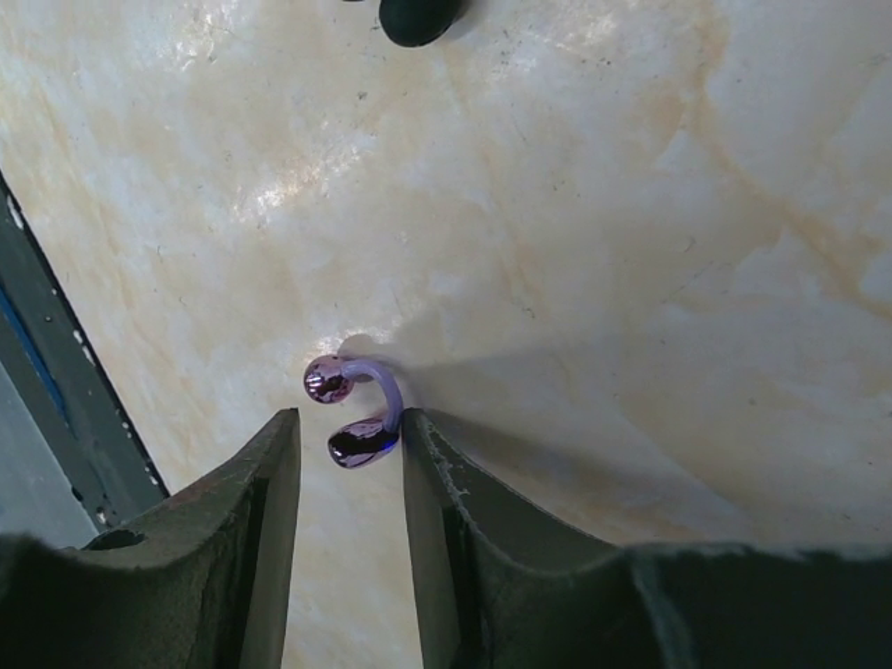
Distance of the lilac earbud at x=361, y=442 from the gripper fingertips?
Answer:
6 mm
